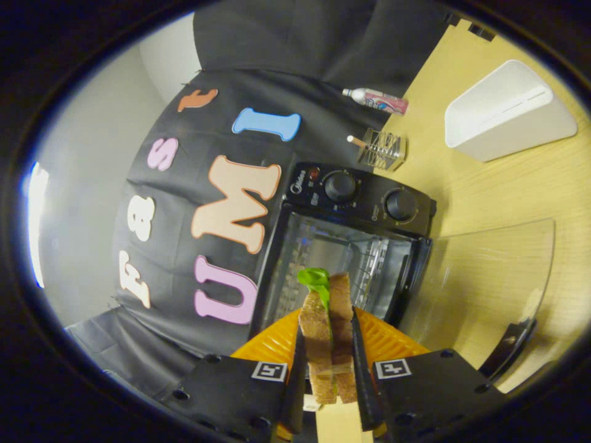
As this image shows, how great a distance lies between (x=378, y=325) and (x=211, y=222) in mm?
754

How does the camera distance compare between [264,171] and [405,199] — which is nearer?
[405,199]

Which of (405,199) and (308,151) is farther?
(308,151)

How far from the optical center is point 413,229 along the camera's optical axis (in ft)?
0.62

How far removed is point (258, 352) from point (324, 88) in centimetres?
113.4

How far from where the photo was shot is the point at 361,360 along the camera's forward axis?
6.7 centimetres

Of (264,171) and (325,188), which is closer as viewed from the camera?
(325,188)

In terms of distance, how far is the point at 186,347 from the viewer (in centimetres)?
67.9

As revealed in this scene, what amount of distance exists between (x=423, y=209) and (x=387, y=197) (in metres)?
0.05

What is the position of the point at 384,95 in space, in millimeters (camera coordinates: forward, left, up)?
(414, -224, 409)

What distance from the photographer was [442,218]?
206 millimetres

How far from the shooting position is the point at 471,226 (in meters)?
0.14

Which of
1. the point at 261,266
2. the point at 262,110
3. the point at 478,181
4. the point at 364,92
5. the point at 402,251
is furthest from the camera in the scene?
the point at 262,110

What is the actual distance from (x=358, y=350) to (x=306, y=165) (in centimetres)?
19.7

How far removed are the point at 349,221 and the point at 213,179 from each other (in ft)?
2.39

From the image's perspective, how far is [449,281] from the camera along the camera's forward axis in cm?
15.5

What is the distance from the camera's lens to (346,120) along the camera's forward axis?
75.6 cm

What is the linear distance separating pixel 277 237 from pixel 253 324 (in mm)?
117

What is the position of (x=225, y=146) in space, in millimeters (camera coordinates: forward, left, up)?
(795, 318, 376)

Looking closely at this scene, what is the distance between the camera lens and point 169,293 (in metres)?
0.73

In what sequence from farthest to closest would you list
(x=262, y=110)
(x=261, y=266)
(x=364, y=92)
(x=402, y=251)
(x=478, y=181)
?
(x=262, y=110) → (x=261, y=266) → (x=364, y=92) → (x=402, y=251) → (x=478, y=181)

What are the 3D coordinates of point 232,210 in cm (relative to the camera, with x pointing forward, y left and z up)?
(74.3, 24.1, 4.8)

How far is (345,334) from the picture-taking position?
4.09 inches
